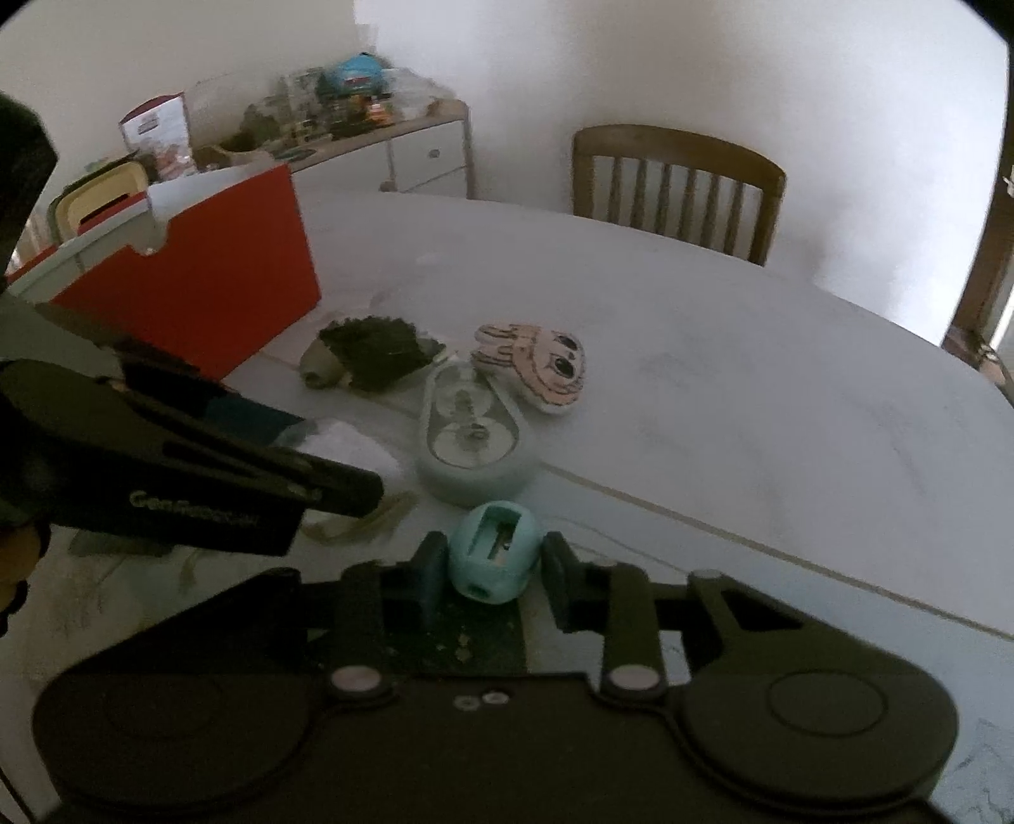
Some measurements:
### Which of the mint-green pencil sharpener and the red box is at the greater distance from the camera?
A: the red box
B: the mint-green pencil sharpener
A: the red box

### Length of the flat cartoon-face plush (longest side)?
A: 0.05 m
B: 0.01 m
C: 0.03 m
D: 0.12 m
A: 0.05 m

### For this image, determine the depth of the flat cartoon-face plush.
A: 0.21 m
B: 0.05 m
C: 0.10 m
A: 0.21 m

